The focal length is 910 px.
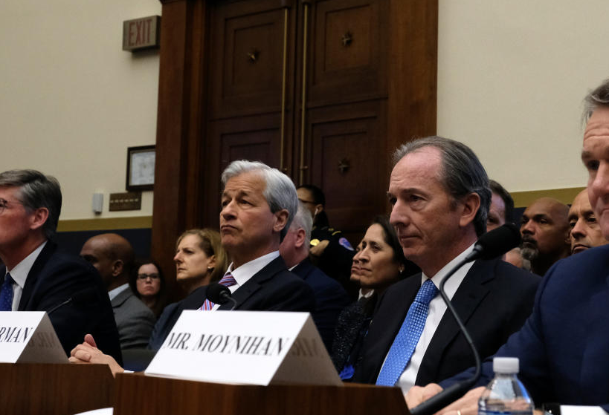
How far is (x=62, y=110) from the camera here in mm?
7087

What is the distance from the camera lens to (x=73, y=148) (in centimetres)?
700

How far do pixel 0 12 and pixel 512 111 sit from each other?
459cm

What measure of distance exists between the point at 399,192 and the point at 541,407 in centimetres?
95

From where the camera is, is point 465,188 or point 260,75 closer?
point 465,188

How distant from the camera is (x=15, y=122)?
24.1 feet

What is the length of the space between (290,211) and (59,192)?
107 cm

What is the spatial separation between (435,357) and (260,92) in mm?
4227

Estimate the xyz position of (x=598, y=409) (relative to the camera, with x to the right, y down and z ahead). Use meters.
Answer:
(0.47, 0.33, 1.47)

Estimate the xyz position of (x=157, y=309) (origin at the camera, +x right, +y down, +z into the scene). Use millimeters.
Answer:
(-923, 643, 5707)

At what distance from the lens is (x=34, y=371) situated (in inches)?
87.9

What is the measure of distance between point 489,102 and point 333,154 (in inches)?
46.4

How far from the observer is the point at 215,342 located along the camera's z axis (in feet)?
4.98

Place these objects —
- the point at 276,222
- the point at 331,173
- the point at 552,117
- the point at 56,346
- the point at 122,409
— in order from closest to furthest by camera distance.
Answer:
the point at 122,409, the point at 56,346, the point at 276,222, the point at 552,117, the point at 331,173

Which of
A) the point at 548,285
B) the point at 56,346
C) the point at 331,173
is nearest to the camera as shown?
the point at 548,285

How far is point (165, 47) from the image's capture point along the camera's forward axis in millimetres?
6544

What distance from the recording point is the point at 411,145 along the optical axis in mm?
2571

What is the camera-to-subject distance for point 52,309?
9.62ft

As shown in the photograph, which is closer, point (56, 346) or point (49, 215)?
point (56, 346)

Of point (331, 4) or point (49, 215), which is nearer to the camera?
point (49, 215)

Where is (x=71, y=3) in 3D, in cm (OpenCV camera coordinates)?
(-184, -161, 712)

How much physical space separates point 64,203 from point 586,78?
4067 mm

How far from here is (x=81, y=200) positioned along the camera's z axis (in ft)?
22.7
